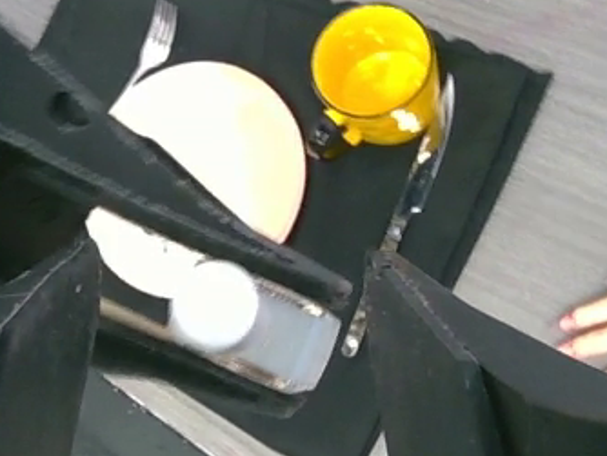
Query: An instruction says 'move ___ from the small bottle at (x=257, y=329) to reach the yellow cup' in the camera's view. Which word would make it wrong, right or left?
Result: left
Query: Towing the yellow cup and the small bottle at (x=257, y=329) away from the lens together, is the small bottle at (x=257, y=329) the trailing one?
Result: yes
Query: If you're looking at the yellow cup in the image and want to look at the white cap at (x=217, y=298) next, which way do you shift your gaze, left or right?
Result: left
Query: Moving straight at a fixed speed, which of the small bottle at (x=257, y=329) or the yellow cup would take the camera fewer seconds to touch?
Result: the small bottle
